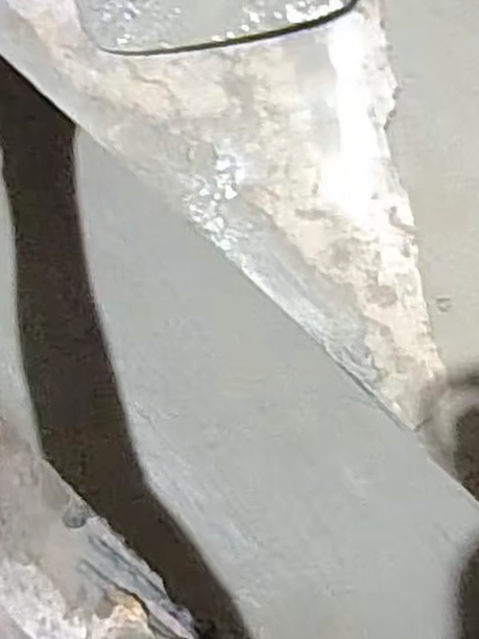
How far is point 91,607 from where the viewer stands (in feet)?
3.097

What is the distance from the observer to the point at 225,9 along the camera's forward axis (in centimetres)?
41.6

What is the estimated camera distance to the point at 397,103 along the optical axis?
40.0 cm

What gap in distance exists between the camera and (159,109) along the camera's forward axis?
0.428 metres

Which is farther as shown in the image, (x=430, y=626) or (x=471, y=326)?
(x=430, y=626)

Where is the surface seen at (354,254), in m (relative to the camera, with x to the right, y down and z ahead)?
(0.061, -0.034, 0.403)

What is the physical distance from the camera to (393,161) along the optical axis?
0.401m

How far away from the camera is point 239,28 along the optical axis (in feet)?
1.364

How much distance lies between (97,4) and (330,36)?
130 mm

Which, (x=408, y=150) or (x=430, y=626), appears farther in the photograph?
(x=430, y=626)

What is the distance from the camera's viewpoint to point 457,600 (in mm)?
638

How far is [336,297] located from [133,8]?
19.2 cm

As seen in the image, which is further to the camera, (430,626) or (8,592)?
(8,592)

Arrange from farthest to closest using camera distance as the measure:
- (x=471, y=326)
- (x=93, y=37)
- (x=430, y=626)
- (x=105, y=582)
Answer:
(x=105, y=582)
(x=430, y=626)
(x=93, y=37)
(x=471, y=326)

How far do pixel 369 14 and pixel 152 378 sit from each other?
0.384 metres

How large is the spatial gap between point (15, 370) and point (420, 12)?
49.3 centimetres

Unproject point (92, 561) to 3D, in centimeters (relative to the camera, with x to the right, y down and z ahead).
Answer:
(-17.7, 29.3, 93.9)

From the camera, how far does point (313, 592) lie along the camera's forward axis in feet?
2.210

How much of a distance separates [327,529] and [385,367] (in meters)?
0.321

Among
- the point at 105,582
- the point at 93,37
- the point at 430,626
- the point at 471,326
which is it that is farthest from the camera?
the point at 105,582

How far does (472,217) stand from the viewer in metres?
0.396

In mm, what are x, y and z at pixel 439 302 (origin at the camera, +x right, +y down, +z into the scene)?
(104, -9, 396)

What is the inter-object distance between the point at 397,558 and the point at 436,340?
0.331m
